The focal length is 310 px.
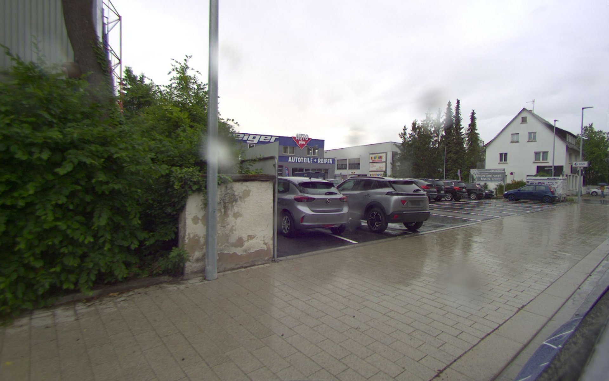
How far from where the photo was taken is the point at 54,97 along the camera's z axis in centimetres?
348

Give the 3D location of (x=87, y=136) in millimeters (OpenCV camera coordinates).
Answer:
(-2350, -534, 3480)

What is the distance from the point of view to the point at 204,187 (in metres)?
4.37

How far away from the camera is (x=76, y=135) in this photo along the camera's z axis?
10.6ft

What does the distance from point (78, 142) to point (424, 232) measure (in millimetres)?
8569

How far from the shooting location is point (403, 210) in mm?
8461

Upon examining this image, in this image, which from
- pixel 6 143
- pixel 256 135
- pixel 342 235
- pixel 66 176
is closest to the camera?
pixel 6 143

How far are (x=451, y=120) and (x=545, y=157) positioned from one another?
1509cm

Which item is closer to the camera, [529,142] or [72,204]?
[72,204]

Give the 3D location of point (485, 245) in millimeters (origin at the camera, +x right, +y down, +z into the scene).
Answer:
(4446, 1347, 7579)

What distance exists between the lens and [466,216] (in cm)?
1323

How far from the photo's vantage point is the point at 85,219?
3.53m

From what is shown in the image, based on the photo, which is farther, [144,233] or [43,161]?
[144,233]

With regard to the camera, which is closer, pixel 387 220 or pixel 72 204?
pixel 72 204

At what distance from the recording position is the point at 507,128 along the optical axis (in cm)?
4614

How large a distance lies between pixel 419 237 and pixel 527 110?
47.6 m

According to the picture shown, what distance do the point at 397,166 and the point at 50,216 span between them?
78.5 meters

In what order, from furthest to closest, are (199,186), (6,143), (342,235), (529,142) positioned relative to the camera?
(529,142)
(342,235)
(199,186)
(6,143)

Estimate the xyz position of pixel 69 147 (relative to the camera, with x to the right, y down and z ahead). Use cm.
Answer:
(-248, -40, 339)

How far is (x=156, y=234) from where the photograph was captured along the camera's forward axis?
4.36 meters

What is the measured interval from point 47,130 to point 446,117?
196ft

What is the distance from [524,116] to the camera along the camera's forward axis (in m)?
44.7

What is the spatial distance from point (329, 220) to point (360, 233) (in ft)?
4.28
